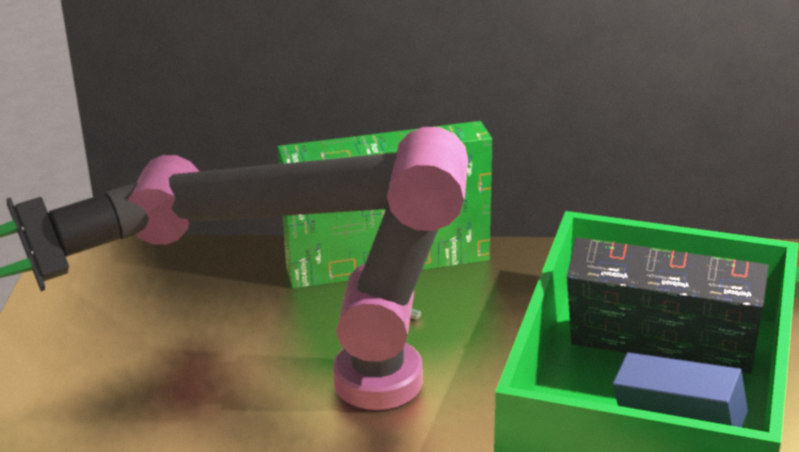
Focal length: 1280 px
Q1. Give me the range from the camera to the block near (681, 389). Measure in feet. Answer in JSON.
A1. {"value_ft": 4.5}

Q2. Tell me how far into the scene the box near (665, 303) sits, measured from the camera. Measure in feet. Answer in JSON.
A2. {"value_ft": 5.0}

Q3. depth of point (513, 4)
Measure in feet. Answer in JSON.
A3. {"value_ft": 6.6}

Q4. If you measured straight from the box near (665, 303) to point (389, 379) with a ruler, what would you get? Measure in feet. Answer in JSON.
A4. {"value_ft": 1.1}

Q5. How far is point (620, 429) from me, looking through this camera? Measure in feet. Answer in JSON.
A5. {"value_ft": 4.5}

Q6. 3 ft: is point (606, 375) farther than that from the camera? Answer in JSON.
A6. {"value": true}

Q7. Estimate how far from the lens point (389, 379) is. Measure in feet. Answer in JSON.
A7. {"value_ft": 5.1}

